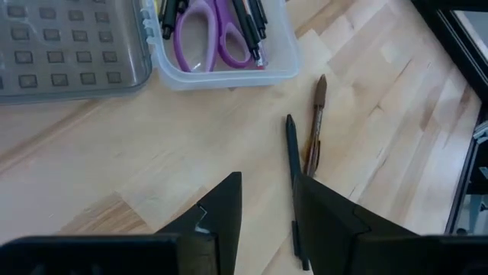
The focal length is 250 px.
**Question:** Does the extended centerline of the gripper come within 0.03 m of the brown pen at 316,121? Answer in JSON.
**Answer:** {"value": false}

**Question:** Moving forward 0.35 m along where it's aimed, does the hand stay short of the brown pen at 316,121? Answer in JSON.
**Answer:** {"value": false}

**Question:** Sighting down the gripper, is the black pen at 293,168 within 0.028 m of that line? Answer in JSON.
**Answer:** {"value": false}

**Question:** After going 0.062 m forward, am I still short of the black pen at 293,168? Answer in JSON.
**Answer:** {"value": true}

